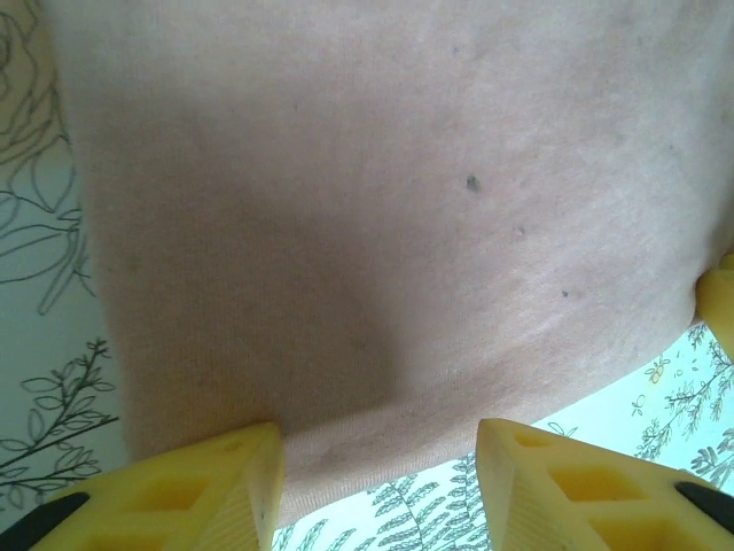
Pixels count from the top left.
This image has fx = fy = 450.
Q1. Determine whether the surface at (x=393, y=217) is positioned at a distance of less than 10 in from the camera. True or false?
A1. true

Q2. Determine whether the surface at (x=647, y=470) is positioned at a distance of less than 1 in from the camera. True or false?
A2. false

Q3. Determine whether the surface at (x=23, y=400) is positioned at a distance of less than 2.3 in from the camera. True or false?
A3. false

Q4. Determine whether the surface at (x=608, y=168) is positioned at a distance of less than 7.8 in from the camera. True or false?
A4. true

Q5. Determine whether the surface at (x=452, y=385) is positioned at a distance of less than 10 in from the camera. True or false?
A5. true

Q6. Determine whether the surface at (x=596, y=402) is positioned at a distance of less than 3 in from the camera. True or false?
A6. false

